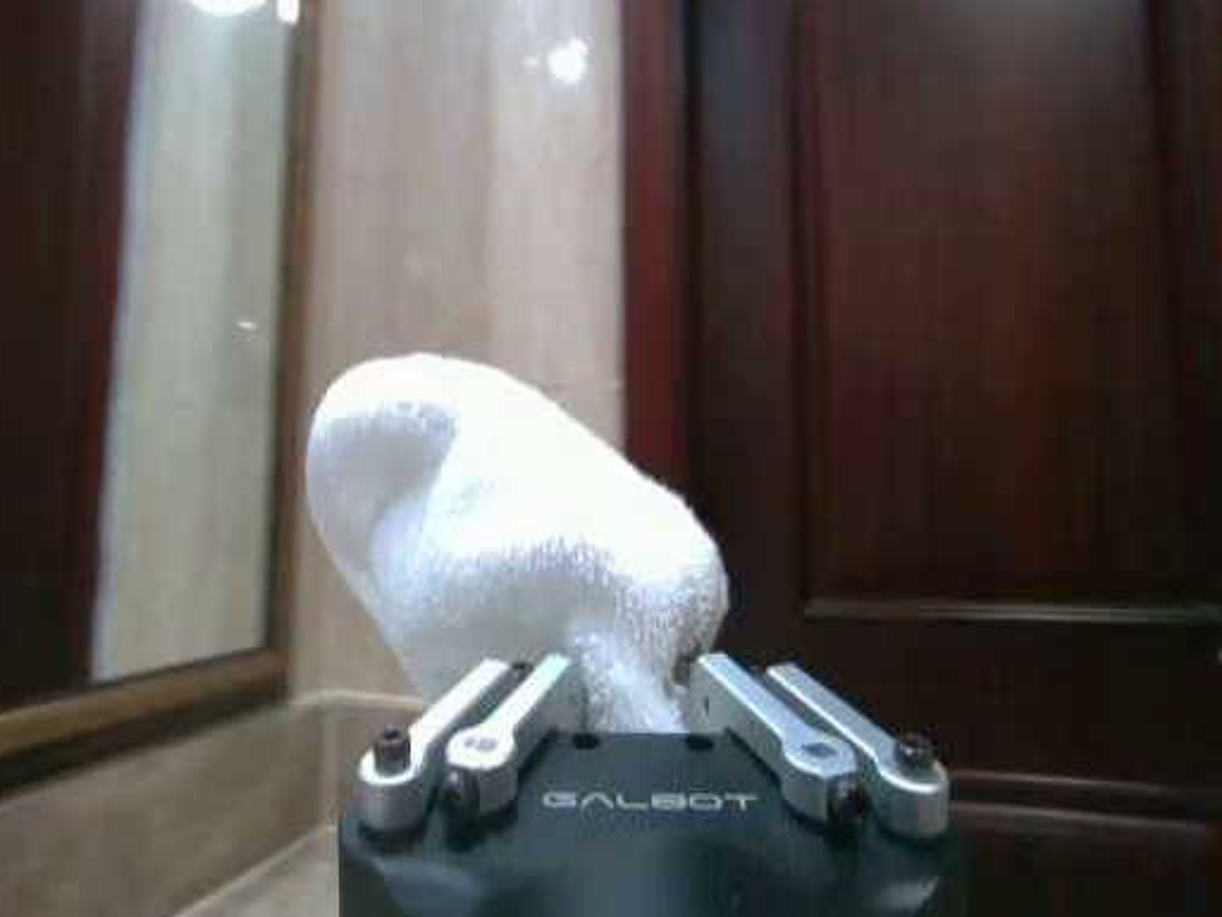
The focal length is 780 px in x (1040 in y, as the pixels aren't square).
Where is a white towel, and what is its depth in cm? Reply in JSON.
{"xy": [488, 528], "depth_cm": 19.5}
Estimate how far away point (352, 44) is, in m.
1.060
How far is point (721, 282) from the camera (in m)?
0.973
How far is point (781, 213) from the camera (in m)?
0.964
